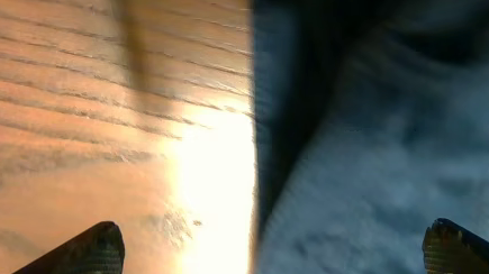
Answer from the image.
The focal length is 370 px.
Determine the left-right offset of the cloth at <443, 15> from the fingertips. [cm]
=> 5.7 cm to the right.
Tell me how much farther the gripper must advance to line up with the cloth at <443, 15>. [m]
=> 0.053 m.
